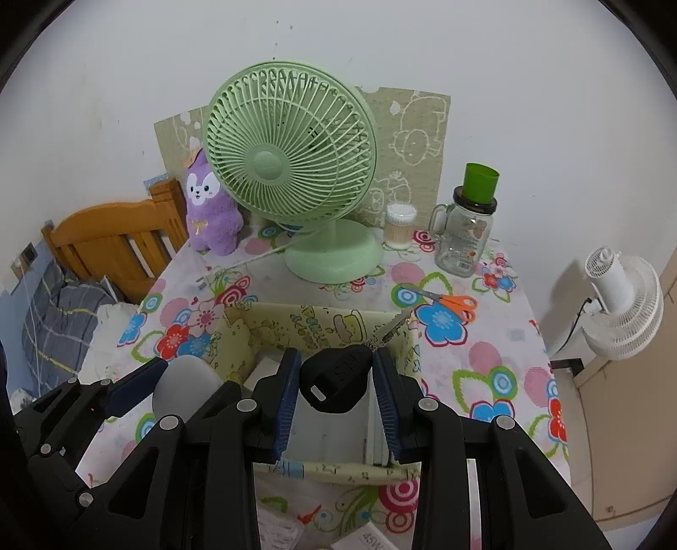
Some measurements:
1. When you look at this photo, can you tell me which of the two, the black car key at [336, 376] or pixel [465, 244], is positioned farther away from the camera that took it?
pixel [465, 244]
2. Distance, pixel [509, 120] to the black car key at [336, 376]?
51.7 cm
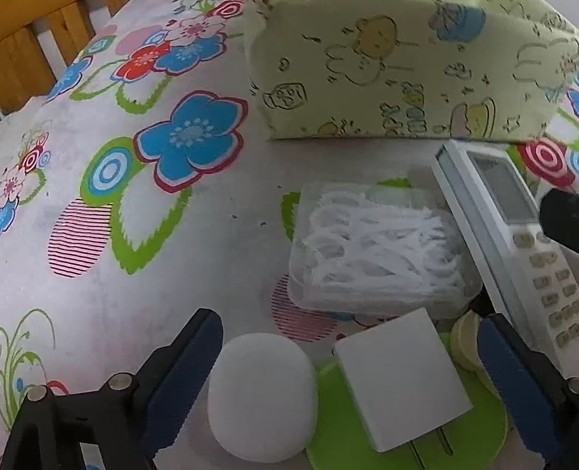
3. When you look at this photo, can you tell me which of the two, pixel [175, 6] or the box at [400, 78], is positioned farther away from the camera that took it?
pixel [175, 6]
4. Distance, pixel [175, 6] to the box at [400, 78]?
36.7 cm
